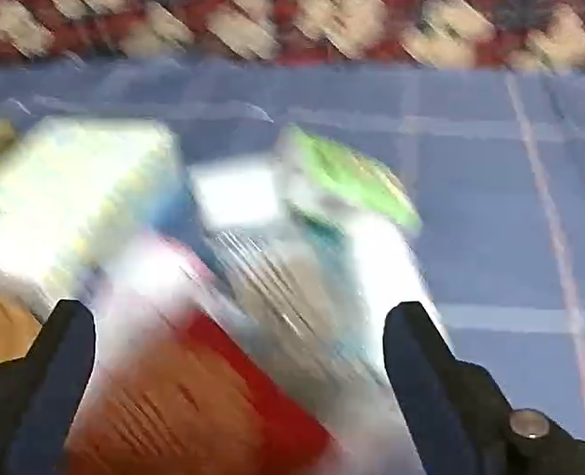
Seen from the camera, pixel 106,367 lies at a depth of 200 millimetres.
The camera sees pixel 555,42 at a depth of 449 millimetres.
From the look of it, pixel 412,138 is 390 millimetres from the camera.
Looking through the camera, pixel 497,114 is about 409 millimetres away.
